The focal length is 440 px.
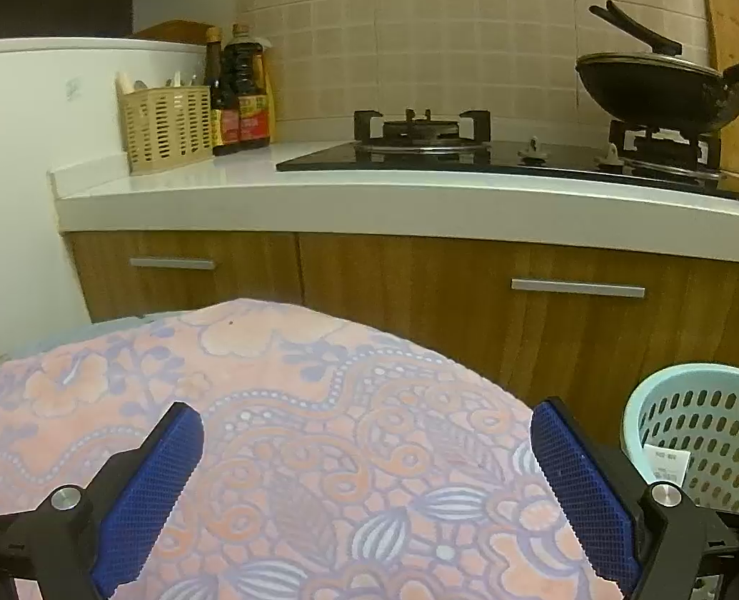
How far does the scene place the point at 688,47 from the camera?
658 millimetres

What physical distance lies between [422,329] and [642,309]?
24.2 centimetres

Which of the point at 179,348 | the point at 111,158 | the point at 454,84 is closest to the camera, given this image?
the point at 179,348

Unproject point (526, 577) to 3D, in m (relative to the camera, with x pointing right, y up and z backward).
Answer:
(0.070, -0.125, -0.160)

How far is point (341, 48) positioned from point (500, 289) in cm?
73.9

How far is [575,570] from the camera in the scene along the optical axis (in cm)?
15.8

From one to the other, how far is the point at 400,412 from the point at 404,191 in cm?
21.4

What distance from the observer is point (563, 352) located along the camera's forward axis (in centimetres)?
44.0

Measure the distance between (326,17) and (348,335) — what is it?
0.836m

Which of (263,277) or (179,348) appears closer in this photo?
(179,348)

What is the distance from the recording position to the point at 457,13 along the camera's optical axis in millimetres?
781

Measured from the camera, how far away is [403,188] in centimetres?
39.8

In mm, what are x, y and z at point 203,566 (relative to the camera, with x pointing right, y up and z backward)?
(-78, -127, -169)

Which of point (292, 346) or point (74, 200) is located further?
point (74, 200)

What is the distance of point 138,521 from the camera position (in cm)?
7.2

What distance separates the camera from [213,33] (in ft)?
2.350

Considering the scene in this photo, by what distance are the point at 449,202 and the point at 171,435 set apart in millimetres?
345

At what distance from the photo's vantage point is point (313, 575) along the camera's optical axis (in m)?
0.169

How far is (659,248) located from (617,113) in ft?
1.136

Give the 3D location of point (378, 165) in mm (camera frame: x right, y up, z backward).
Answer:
(11, 154, -487)

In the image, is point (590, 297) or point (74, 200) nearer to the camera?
point (590, 297)

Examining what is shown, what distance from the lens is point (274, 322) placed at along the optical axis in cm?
37.6

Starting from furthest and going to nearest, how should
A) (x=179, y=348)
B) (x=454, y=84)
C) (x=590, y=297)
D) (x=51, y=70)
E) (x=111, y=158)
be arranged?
(x=454, y=84)
(x=111, y=158)
(x=51, y=70)
(x=590, y=297)
(x=179, y=348)
